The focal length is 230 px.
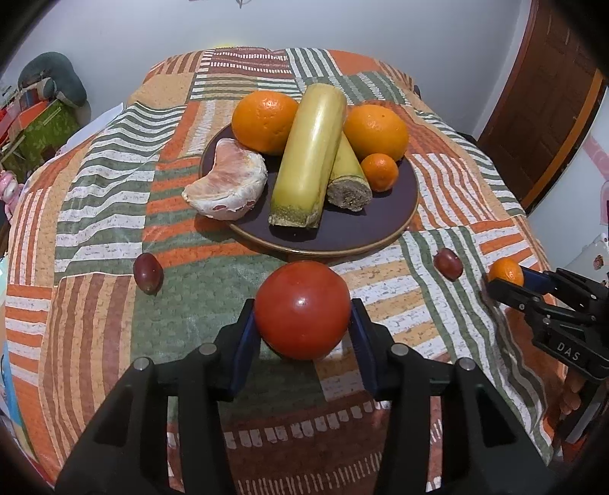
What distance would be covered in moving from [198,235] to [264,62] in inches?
18.64

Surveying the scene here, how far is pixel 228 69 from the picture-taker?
0.345 metres

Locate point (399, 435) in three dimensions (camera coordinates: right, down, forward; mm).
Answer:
(23, 46, 39)

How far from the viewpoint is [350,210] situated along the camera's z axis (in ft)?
0.601

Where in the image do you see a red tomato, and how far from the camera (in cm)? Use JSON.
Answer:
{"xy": [302, 308], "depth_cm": 9.2}

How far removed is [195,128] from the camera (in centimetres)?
23.8

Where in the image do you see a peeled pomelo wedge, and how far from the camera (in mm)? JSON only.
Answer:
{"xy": [226, 184], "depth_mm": 144}

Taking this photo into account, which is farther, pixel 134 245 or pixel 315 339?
pixel 134 245

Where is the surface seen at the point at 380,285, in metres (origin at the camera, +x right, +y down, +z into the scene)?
(0.049, 0.026, 0.148)

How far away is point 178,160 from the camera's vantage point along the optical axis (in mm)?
187

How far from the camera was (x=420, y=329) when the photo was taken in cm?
13.2

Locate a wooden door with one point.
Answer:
(545, 115)

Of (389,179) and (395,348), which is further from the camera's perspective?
(389,179)

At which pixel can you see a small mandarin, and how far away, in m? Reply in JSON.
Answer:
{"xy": [380, 173], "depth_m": 0.176}

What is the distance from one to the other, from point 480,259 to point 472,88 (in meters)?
2.011

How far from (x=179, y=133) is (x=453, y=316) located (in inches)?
12.86

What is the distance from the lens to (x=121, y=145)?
0.185 m

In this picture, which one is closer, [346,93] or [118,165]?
[118,165]

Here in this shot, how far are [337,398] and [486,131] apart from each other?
91.18 inches

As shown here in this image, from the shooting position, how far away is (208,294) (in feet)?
0.435

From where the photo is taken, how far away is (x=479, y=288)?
0.165 m

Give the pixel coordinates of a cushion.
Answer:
[64,73]

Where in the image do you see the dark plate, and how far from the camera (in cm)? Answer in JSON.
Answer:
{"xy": [342, 236], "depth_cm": 16.2}
